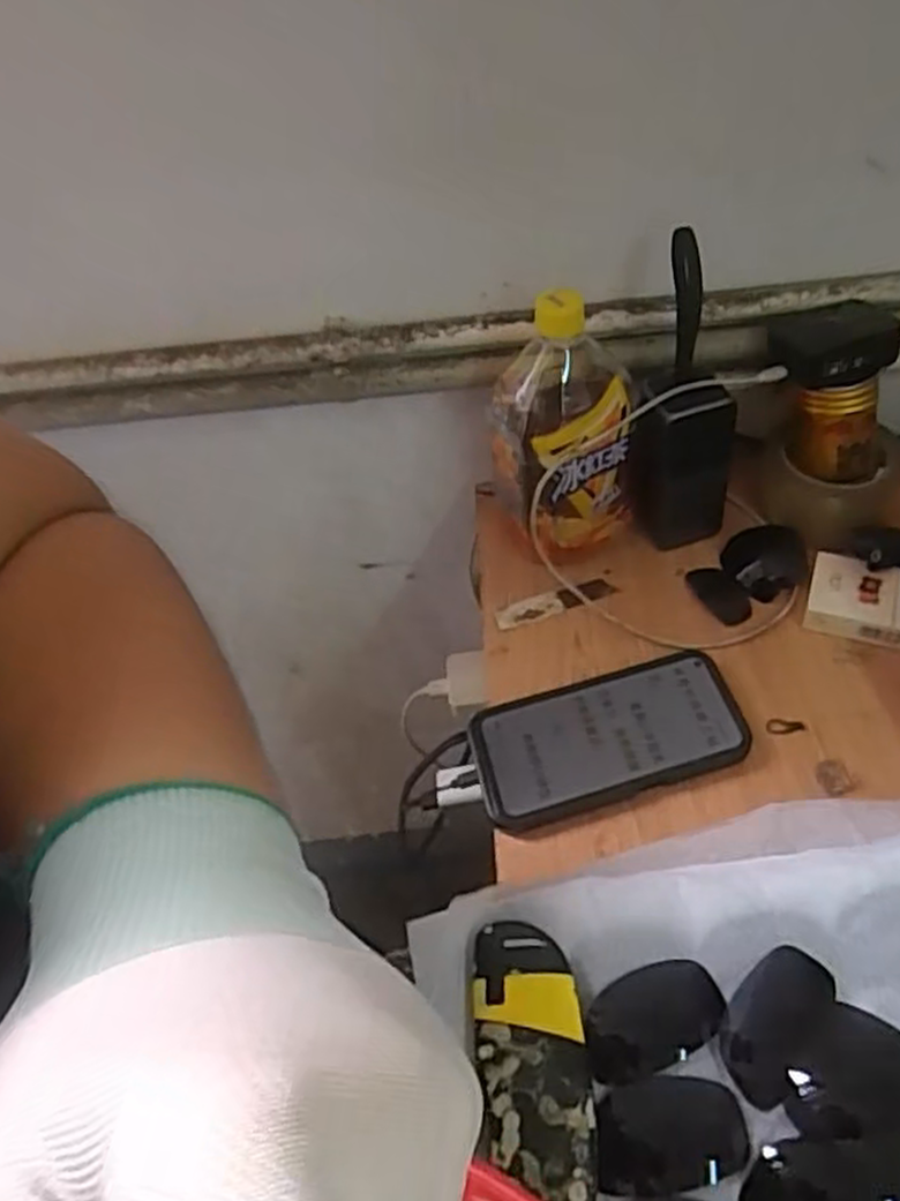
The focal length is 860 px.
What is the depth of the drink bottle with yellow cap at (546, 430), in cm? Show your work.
Opposite edges: (559, 288), (557, 560)
True size across the line of sight: about 18.6 cm
Size in pixels = sqrt((559 - 557)^2 + (560 - 288)^2) = 272 px
Depth = focal length * true size / size in pixels = 860 * 18.6 / 272 = 58.8 cm
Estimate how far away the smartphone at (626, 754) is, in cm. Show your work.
Opposite edges: (480, 781), (738, 703)
True size across the line of sight: about 16.7 cm
Size in pixels = sqrt((738 - 480)^2 + (781 - 703)^2) = 270 px
Depth = focal length * true size / size in pixels = 860 * 16.7 / 270 = 53.2 cm
